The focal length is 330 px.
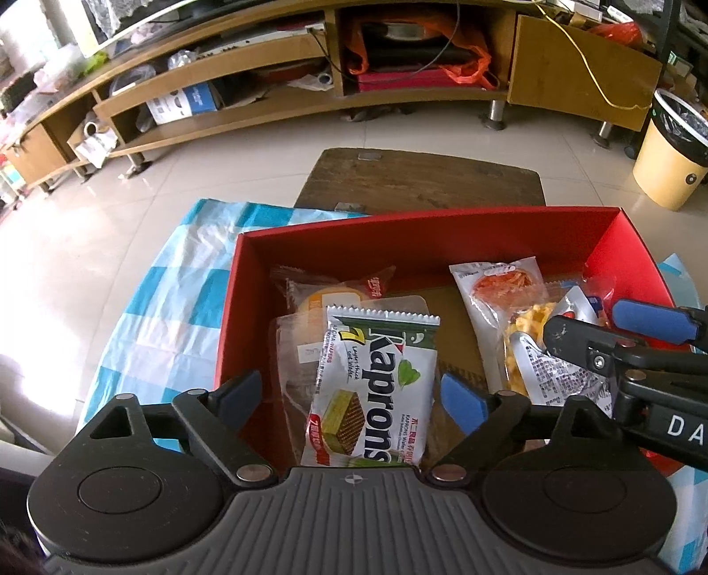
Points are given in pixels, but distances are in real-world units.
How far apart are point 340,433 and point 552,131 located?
1018 millimetres

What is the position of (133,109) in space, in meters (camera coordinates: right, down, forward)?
(-0.686, -0.593, 0.741)

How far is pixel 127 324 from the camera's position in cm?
25.5

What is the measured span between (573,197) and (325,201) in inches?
25.02

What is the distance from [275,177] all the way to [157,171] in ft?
1.52

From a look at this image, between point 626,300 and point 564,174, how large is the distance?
718mm

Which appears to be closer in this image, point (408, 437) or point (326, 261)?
point (408, 437)

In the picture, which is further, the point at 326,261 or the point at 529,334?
the point at 326,261

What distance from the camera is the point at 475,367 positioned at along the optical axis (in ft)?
0.68

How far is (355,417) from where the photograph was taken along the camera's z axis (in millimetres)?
150

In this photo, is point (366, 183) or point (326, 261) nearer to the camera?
point (326, 261)

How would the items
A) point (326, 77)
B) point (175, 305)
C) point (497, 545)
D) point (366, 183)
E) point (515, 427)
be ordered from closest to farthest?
point (497, 545)
point (515, 427)
point (175, 305)
point (366, 183)
point (326, 77)

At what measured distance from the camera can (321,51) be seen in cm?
54.1

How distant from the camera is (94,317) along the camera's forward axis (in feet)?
2.08

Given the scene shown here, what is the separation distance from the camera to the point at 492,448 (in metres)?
0.07

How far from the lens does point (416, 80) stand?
641 millimetres

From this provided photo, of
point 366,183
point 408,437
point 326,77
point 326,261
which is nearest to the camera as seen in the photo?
point 408,437

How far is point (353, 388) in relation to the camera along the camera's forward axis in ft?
0.51

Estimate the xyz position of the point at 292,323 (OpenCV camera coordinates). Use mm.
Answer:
(-35, 14, 189)

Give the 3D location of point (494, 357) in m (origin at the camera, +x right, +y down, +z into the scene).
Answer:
(0.088, 0.036, 0.191)

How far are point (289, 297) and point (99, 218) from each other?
1.04 meters

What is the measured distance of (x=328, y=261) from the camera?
22.0 centimetres

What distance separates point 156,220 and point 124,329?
0.64 m
